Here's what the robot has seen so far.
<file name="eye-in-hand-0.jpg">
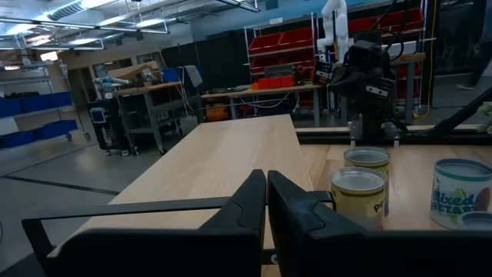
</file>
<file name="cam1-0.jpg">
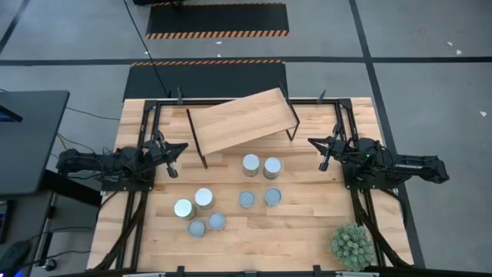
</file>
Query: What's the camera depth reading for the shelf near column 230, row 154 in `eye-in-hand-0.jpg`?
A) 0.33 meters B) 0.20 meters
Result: A) 0.33 meters
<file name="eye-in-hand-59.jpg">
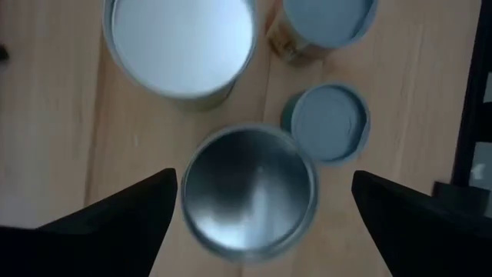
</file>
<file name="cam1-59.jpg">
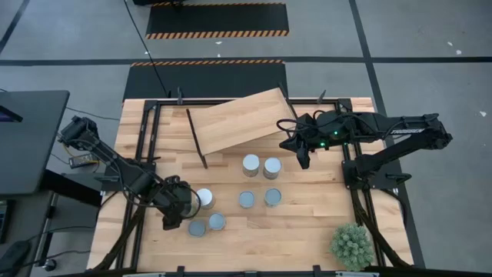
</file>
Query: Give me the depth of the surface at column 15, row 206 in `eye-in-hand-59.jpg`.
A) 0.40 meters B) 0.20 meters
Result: B) 0.20 meters
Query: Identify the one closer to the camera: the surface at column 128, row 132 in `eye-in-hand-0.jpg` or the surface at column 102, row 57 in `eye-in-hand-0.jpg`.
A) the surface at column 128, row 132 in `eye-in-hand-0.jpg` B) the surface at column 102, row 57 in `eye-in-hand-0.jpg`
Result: A) the surface at column 128, row 132 in `eye-in-hand-0.jpg`
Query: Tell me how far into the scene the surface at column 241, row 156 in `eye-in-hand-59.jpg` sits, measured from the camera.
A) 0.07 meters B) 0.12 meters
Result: B) 0.12 meters
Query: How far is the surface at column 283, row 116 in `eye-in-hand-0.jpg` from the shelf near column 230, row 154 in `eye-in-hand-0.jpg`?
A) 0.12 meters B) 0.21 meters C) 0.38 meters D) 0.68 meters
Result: B) 0.21 meters
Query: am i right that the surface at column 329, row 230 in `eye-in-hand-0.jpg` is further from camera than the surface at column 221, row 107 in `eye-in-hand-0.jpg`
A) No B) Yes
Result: A) No
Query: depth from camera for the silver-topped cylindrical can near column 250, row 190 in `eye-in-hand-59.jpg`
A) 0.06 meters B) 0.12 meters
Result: B) 0.12 meters
